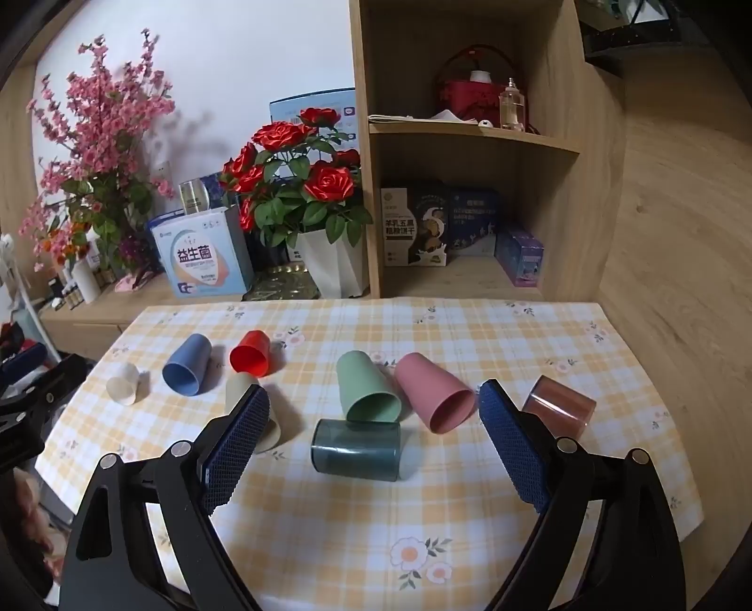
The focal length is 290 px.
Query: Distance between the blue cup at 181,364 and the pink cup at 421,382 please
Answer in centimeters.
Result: ~36.1 cm
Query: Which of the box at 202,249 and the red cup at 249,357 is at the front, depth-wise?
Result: That would be the red cup.
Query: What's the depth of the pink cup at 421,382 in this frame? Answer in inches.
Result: Roughly 13.6 in from the viewpoint.
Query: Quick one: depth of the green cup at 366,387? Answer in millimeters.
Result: 331 mm.
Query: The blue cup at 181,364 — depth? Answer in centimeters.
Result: The camera is 38.1 cm from the blue cup at 181,364.
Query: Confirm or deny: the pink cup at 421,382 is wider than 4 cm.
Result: yes
